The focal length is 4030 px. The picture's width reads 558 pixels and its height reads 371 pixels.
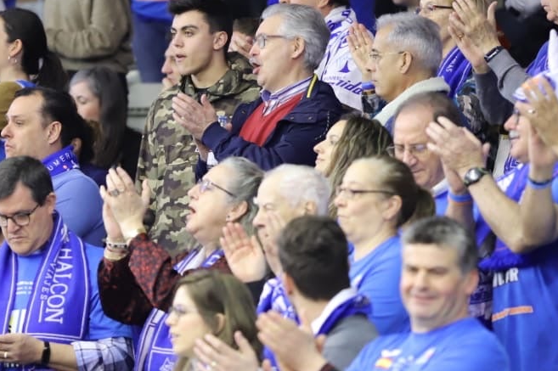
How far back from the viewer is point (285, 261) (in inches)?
401

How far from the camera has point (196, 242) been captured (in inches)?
527

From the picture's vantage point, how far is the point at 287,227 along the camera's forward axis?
33.9 feet

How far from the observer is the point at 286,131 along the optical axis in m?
14.0

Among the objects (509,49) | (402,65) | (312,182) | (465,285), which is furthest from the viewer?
(509,49)

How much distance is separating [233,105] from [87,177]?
2.42ft

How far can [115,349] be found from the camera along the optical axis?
42.4ft

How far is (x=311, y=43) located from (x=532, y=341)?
2.81m

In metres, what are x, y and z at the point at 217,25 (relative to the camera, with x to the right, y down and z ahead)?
(-0.23, -0.60, 15.08)

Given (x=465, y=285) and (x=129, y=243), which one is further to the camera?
(x=129, y=243)

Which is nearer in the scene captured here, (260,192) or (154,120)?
(260,192)

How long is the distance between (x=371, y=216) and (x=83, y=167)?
4.50 m

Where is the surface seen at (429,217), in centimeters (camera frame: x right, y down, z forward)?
(37, 8, 1001)

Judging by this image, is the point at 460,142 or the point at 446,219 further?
the point at 460,142

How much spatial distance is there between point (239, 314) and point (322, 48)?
3811 mm

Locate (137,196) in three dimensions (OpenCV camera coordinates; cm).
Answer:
(-44, 3, 1237)

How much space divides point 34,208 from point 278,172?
68.1 inches

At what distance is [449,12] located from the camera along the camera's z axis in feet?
48.4

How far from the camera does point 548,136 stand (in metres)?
11.0

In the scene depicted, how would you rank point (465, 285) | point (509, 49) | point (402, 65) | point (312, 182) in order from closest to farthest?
point (465, 285), point (312, 182), point (402, 65), point (509, 49)

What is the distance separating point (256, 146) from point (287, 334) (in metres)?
4.06

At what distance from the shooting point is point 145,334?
41.1 feet

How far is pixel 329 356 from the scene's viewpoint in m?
10.2
